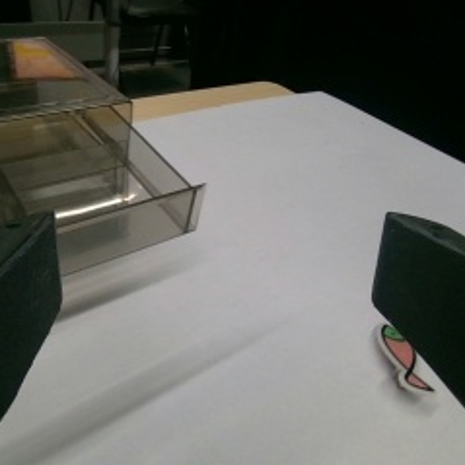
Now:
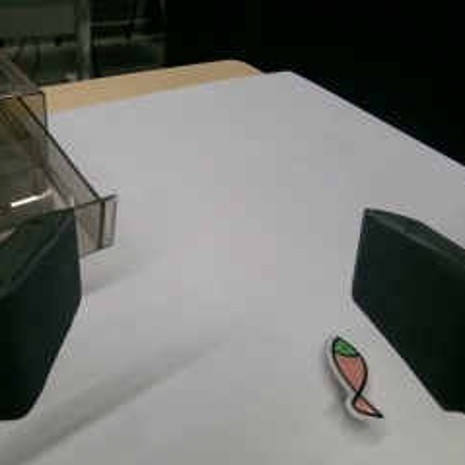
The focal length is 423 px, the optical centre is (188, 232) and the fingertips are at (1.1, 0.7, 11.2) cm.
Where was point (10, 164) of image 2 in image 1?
[99, 163]
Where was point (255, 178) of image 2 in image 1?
[298, 186]
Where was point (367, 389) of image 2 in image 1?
[417, 367]
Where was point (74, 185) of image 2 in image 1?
[162, 177]
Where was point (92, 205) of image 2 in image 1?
[182, 192]
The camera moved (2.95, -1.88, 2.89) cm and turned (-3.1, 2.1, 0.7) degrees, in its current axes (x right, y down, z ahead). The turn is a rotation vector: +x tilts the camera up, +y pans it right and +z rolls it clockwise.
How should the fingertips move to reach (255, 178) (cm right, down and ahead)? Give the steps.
Same point in image 1: (298, 186)
Lens distortion: small
Without the rotation = (298, 186) rotated by (3.1, -2.1, -0.7) degrees = (282, 162)
Disparity in x = 282 - 255 = 27 px
Pixels from centre = 282 - 188 = 94 px
Depth = (focal length * move right - pixels from centre * move ahead) / disparity = (423 * 2.95 - 94 * 2.89) / 27 = (1247.85 - 271.66) / 27 = 976.19 / 27 = 36.2 cm
Right of the camera = (x - centre x) * depth / focal length = (255 - 188) * 36.2 / 423 = 5.7 cm
Down from the camera = (y - centre y) * depth / focal length = (178 - 232) * 36.2 / 423 = -4.6 cm
From the fingertips = (right, down, depth) - fingertips = (5.7, -4.6, 36.2) - (1.1, 0.7, 11.2) = (4.6, -5.3, 25.0) cm
Would the fingertips close on that exact spot? no
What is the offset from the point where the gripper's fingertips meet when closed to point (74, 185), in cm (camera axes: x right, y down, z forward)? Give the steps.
Same point in image 1: (162, 177)
Lens distortion: small
Without the rotation = (162, 177) rotated by (3.1, -2.1, -0.7) degrees = (145, 154)
Disparity in x = 145 - 74 = 71 px
Pixels from centre = 145 - 188 = -43 px
Depth = (focal length * move right - pixels from centre * move ahead) / disparity = (423 * 2.95 - (-43) * 2.89) / 71 = (1247.85 - (-124.27)) / 71 = 1372.12 / 71 = 19.3 cm
Right of the camera = (x - centre x) * depth / focal length = (74 - 188) * 19.3 / 423 = -5.2 cm
Down from the camera = (y - centre y) * depth / focal length = (185 - 232) * 19.3 / 423 = -2.1 cm
From the fingertips = (right, down, depth) - fingertips = (-5.2, -2.1, 19.3) - (1.1, 0.7, 11.2) = (-6.3, -2.8, 8.1) cm
Would the fingertips close on that exact spot? no
